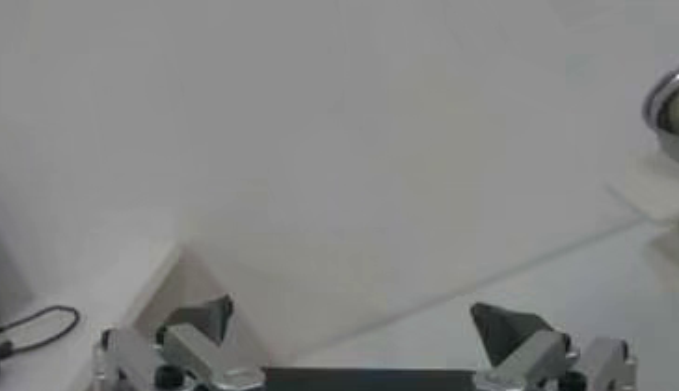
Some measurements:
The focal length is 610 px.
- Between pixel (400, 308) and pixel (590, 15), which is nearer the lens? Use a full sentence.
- In the comparison between pixel (590, 15) and pixel (400, 308), the closer to the camera is pixel (590, 15).
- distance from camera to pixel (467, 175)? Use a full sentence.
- In this image, the depth of pixel (467, 175) is roughly 71.7cm.
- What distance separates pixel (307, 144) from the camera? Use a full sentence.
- The scene depth at pixel (307, 144) is 71.7cm.
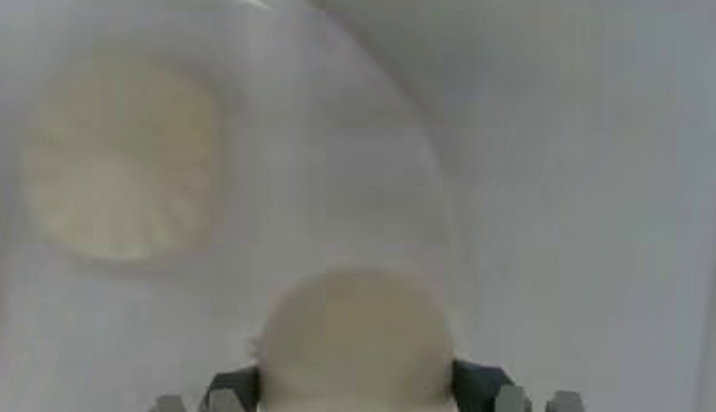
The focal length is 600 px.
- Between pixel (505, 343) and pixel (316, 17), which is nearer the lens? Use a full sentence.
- In the comparison between pixel (316, 17) and pixel (505, 343), the closer to the camera is pixel (316, 17).
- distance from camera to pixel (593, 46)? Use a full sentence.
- In this image, the depth of pixel (593, 46) is roughly 33.4cm.
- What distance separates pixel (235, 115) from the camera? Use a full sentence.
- The scene depth at pixel (235, 115) is 25.5cm.
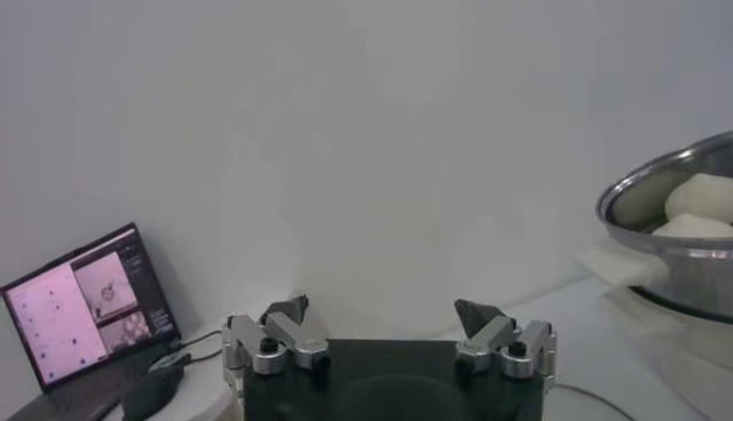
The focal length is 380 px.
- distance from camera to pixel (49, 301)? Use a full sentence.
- In this image, the depth of pixel (49, 301) is roughly 78.2cm.
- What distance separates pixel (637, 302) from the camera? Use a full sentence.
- The scene depth at pixel (637, 302) is 37.4cm.
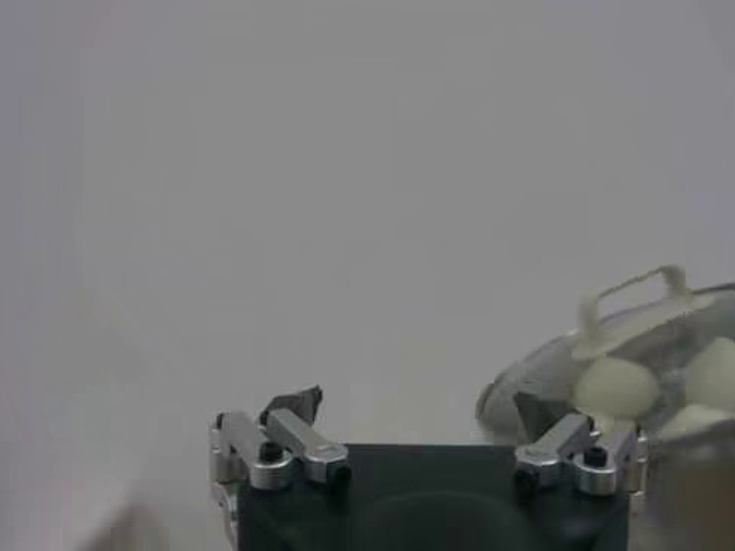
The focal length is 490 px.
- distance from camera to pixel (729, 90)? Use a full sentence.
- In this image, the depth of pixel (729, 90) is roughly 64.3cm.
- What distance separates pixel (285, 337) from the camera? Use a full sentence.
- The scene depth at pixel (285, 337) is 70.7cm.
